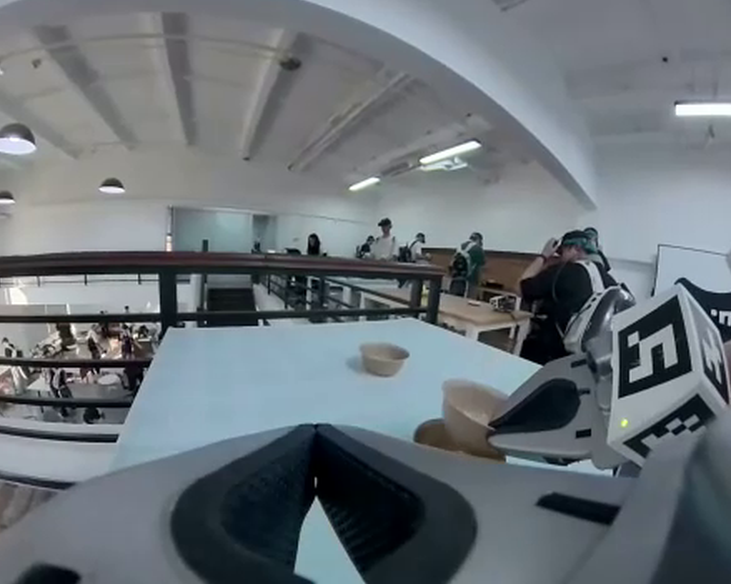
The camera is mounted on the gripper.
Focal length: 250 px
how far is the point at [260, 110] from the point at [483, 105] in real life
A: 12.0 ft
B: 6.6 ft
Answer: A
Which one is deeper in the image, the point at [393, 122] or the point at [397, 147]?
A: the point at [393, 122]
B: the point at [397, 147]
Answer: B
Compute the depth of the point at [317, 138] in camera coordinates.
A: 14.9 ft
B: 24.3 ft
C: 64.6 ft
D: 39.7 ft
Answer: A
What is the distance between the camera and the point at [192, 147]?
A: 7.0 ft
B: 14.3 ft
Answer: B
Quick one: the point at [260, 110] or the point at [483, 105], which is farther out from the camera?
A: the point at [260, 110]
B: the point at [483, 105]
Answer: A
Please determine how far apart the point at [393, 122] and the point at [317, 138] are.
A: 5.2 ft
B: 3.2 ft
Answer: A
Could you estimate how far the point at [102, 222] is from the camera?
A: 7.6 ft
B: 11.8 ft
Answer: B
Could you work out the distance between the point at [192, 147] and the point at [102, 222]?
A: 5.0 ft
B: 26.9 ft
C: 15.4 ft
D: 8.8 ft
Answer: D
